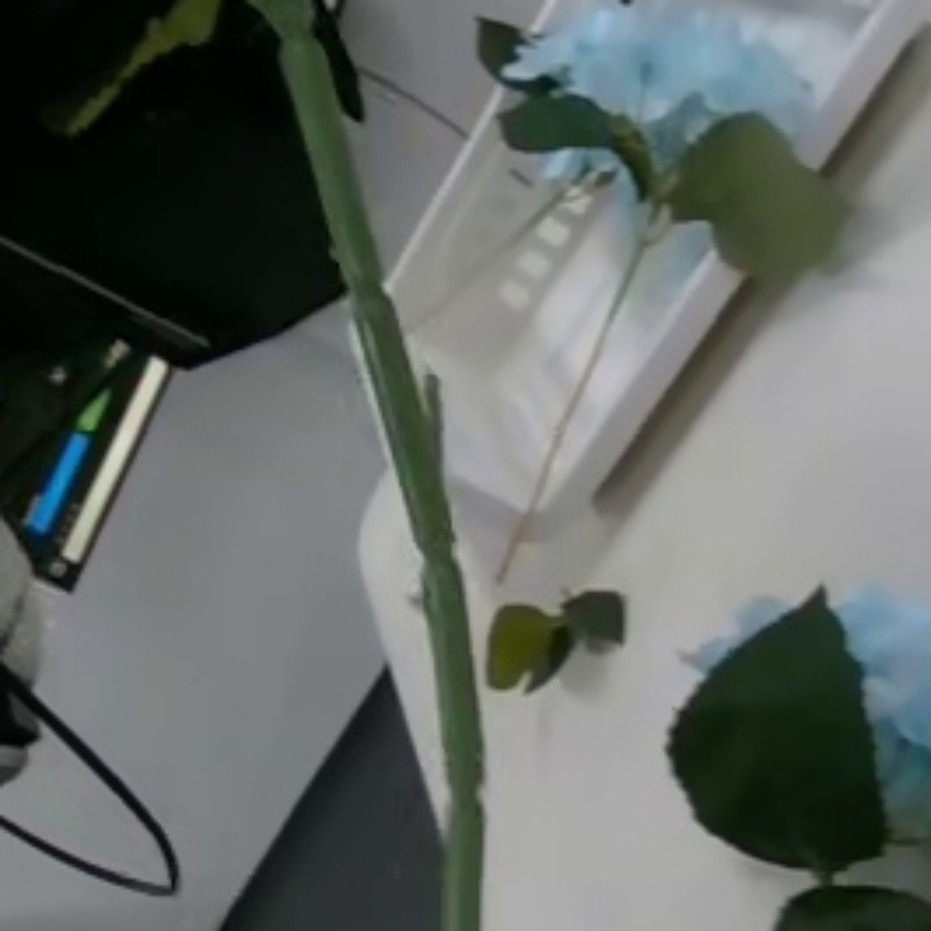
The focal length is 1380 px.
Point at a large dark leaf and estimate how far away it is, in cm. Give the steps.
Position in the image: (785, 743)
Opposite edges: (737, 650), (831, 869)
Size in pixels = √((831 − 737)² + (869 − 650)²) = 238 px
Physical size ≈ 8.1 cm
Distance from the camera = focal length × physical size ÷ size in pixels = 1380 × 8.1 ÷ 238 = 47.0 cm
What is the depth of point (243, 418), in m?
2.704
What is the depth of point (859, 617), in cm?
46.5
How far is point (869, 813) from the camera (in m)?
0.439
